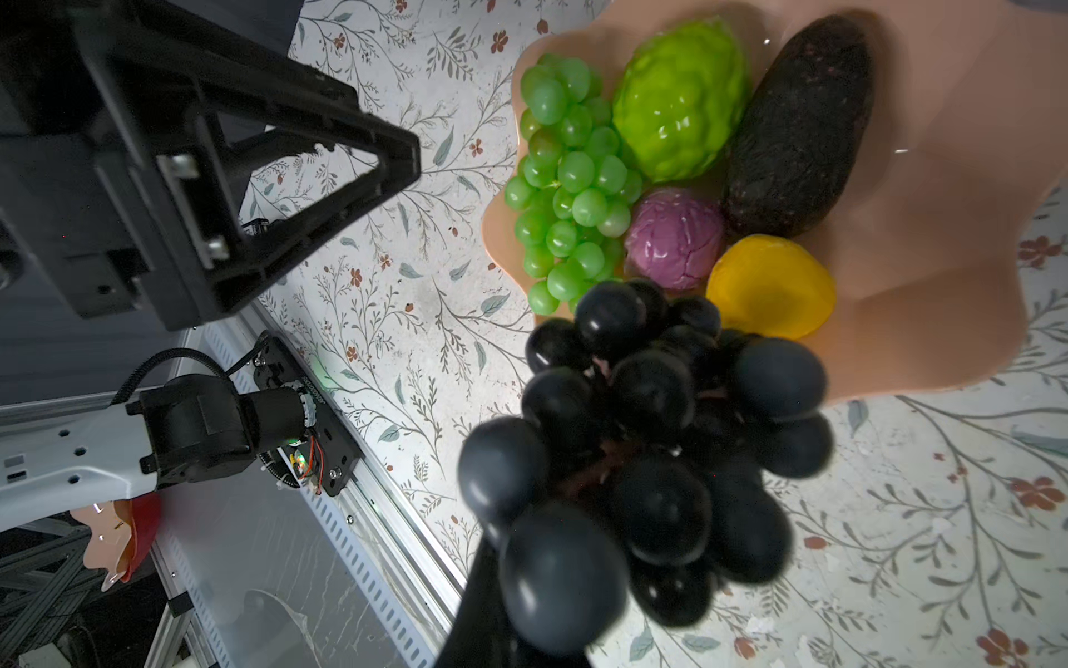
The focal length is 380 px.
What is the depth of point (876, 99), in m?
0.180
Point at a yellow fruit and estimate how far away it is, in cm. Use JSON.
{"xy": [773, 295], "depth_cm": 17.2}
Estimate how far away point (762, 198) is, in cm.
17.8
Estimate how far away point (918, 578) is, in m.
0.197
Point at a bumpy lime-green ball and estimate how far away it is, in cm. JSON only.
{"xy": [684, 89], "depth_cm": 17.2}
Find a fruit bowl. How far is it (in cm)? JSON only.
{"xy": [954, 109], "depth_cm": 16.0}
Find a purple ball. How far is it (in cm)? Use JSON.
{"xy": [676, 226], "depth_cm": 19.1}
